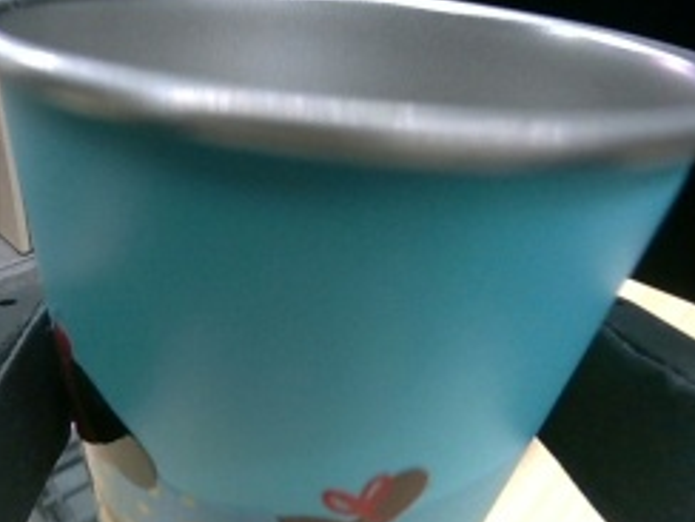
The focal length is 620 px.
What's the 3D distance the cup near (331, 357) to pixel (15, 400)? 4.6 centimetres
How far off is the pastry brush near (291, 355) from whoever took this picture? No pastry brush in view
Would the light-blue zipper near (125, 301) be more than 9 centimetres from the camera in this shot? Not visible
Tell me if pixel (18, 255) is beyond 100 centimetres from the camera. Yep
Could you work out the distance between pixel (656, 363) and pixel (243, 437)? 5.1 centimetres
